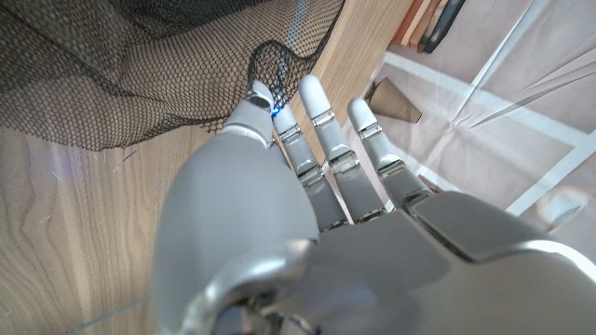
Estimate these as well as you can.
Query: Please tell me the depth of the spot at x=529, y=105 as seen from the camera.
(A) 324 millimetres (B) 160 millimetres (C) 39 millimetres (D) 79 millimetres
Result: A
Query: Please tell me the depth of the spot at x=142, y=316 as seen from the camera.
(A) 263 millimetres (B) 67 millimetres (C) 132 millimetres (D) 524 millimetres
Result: D
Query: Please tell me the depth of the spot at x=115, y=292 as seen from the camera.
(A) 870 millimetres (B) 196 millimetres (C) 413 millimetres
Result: C
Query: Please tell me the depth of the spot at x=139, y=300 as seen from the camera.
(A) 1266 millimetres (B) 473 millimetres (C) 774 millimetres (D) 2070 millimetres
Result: B
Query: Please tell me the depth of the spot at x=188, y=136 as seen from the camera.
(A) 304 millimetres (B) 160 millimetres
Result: A
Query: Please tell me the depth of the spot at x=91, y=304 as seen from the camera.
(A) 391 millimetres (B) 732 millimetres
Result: A
